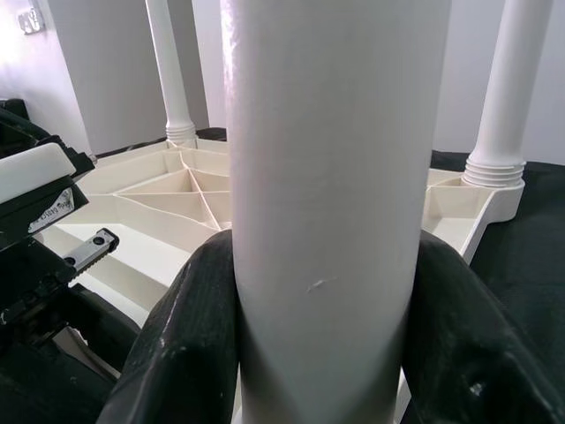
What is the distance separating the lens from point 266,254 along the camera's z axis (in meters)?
0.060

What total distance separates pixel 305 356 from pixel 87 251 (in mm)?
170

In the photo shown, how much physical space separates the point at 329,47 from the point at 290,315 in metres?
0.043

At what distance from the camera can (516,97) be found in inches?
12.98

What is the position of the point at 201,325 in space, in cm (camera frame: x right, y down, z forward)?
(-1.3, 1.9, 5.8)

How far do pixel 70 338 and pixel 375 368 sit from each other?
0.626ft

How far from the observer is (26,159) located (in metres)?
0.124

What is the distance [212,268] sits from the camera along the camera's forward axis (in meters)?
0.068

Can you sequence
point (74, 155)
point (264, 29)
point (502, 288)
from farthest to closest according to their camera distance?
point (502, 288), point (74, 155), point (264, 29)

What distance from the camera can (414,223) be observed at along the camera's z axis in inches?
2.41

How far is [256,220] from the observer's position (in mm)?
60

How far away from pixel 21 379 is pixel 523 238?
1.305 ft

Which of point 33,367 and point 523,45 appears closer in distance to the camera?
point 33,367

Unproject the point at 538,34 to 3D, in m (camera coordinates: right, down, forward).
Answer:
(0.221, -0.149, 0.306)

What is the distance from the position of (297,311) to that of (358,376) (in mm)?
18

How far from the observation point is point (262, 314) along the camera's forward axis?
64 mm

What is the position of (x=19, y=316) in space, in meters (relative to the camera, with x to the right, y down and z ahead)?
(-0.112, 0.046, 0.152)

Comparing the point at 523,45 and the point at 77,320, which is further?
the point at 523,45

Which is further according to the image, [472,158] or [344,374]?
[472,158]

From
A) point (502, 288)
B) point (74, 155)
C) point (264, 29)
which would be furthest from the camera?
point (502, 288)

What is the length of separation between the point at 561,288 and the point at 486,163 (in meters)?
0.136

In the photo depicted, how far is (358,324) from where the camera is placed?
0.200 ft

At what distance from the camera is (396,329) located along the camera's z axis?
0.066m
